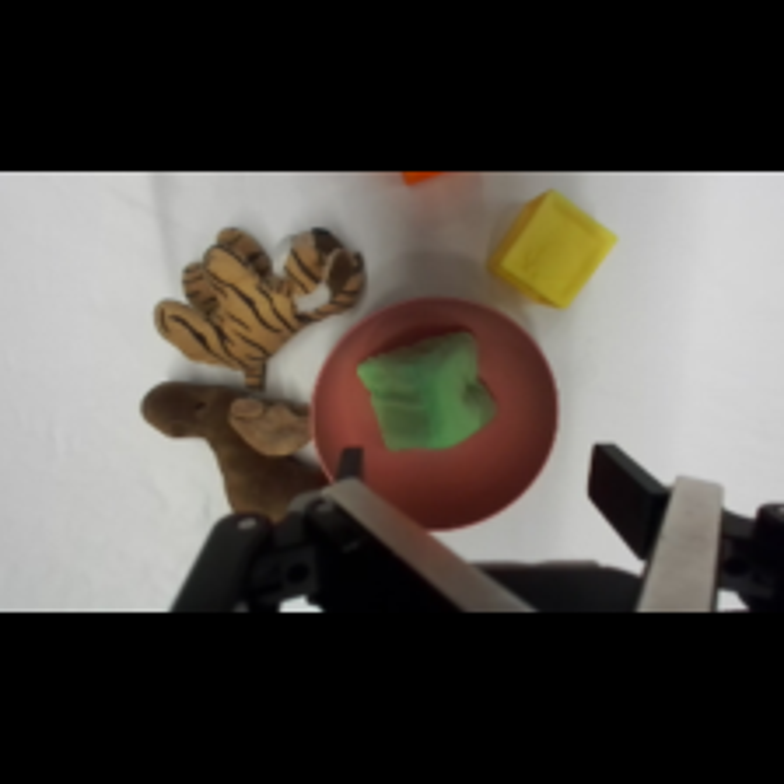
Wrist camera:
**Question:** Which side of the yellow cube at (554, 250), right or left from the camera's view, can a gripper come in from sideways with no risk of bumping the brown plush toy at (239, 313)?
**Answer:** Right.

**Question:** If the brown plush toy got shoved toward the yellow cube at (554, 250), would it move to the right from the camera's view?
**Answer:** Yes.

